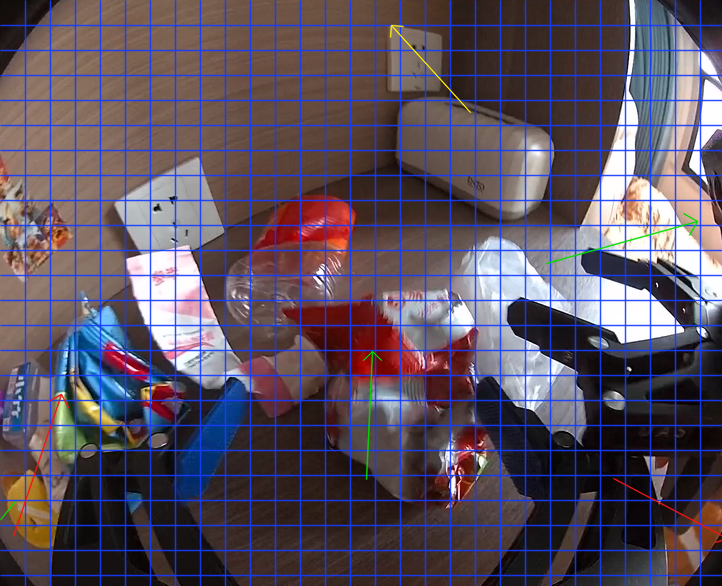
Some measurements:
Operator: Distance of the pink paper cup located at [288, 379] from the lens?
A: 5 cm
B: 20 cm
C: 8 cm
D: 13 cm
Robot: D
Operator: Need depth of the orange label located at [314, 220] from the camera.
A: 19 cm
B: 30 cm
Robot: A
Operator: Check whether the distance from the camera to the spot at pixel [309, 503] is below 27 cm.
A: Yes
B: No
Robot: A
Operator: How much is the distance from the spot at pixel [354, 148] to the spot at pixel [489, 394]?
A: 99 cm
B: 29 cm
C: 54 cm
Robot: B
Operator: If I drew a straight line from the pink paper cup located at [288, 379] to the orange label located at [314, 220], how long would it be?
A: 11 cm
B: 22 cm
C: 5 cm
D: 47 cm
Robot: A
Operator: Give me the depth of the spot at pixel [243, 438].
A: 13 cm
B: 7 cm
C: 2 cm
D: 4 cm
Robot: A
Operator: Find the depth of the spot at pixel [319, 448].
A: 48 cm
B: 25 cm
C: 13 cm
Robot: C
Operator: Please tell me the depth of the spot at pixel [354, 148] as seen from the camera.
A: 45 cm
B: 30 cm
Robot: B
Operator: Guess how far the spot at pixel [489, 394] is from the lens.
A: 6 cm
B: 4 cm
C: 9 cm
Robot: C
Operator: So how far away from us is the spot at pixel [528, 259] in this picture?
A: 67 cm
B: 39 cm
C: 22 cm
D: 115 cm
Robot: C
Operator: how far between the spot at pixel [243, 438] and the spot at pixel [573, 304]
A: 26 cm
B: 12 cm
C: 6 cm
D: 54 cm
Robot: A
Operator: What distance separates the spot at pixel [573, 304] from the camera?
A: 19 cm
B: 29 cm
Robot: A
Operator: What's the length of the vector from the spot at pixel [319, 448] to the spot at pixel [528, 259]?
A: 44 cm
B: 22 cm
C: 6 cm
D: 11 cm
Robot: B
